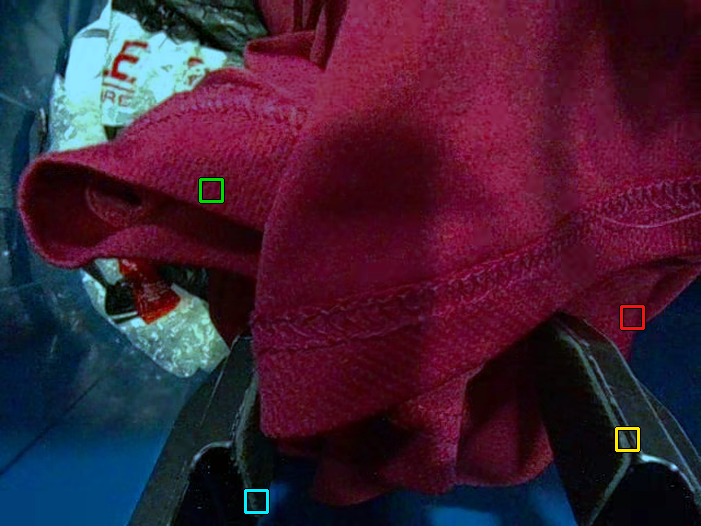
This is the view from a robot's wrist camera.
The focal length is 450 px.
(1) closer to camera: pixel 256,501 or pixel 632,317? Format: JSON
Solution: {"answer": "pixel 256,501"}
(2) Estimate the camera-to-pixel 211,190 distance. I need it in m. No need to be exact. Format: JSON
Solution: {"answer_m": 0.07}
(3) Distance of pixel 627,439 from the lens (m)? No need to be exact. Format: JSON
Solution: {"answer_m": 0.07}
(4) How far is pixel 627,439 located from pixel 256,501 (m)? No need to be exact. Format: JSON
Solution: {"answer_m": 0.06}
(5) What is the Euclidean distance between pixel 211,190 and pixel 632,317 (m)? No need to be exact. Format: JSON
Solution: {"answer_m": 0.10}
